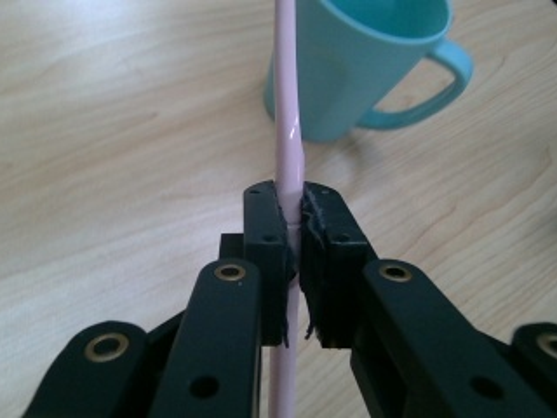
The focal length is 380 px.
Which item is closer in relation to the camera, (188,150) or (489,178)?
(188,150)

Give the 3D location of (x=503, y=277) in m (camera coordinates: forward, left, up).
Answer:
(0.277, -0.158, -0.048)

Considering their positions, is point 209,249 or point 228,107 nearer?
point 209,249

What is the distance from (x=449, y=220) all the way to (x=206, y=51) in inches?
8.67

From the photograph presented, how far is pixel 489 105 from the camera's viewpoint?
1.179ft

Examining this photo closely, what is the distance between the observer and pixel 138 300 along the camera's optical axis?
0.639 ft

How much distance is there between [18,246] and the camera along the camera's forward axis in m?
0.19

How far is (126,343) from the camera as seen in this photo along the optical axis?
5.8 cm

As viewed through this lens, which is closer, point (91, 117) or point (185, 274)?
point (185, 274)

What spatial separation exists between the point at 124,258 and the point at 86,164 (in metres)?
0.06

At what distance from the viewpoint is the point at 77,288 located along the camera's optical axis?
18.8 cm

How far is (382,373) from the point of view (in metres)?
0.07

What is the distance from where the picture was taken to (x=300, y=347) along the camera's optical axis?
0.691ft

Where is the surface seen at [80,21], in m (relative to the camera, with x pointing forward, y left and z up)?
(0.259, 0.142, 0.134)

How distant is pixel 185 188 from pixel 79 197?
6.1 cm

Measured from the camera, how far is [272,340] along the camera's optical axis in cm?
8.3

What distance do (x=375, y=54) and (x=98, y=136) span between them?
167 millimetres

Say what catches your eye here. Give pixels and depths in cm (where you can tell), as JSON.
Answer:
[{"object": "mug", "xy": [352, 61], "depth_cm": 20.4}, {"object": "pink handle", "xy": [288, 114]}]
